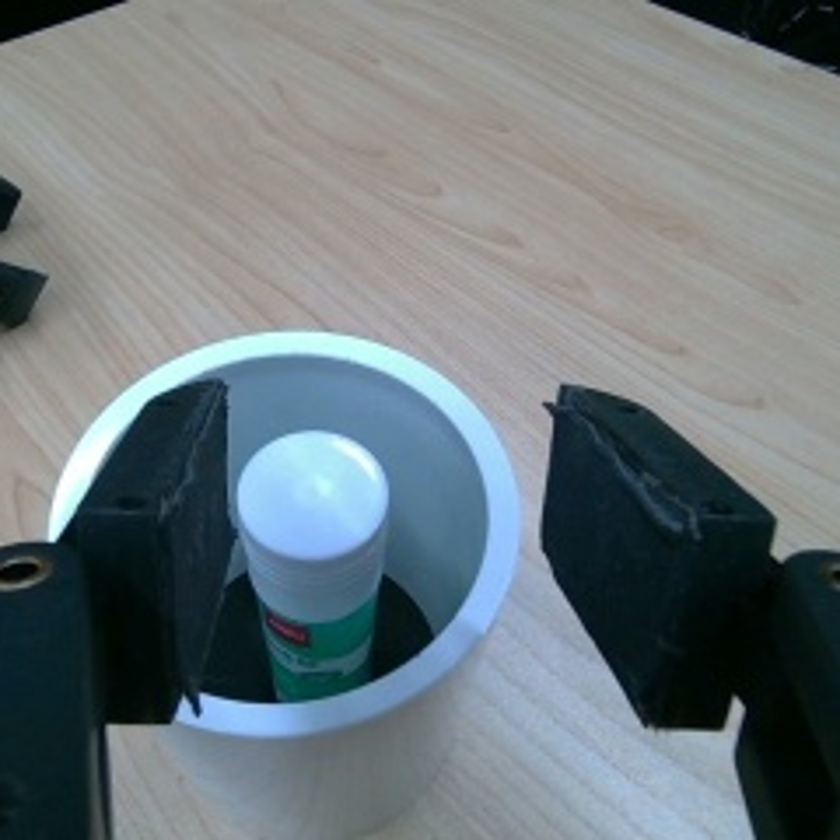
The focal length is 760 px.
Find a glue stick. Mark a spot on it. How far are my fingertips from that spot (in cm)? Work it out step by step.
Where the fingertips would meet: at (387, 464), depth: about 11.2 cm
Glue stick: at (316, 526), depth: about 12.4 cm
Forward = object depth - fingertip depth = 12.4 - 11.2 = 1.2 cm
Right of the fingertips: about -1.1 cm
Down from the fingertips: about 1.1 cm
Distance = sqrt(forward^2 + right^2 + down^2) = sqrt(1.2^2 + (-1.1)^2 + 1.1^2) = 2.0 cm
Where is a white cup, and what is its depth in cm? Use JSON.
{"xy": [463, 456], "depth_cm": 14.9}
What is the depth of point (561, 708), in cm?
20.6
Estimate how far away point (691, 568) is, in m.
0.07
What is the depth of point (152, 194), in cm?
36.6
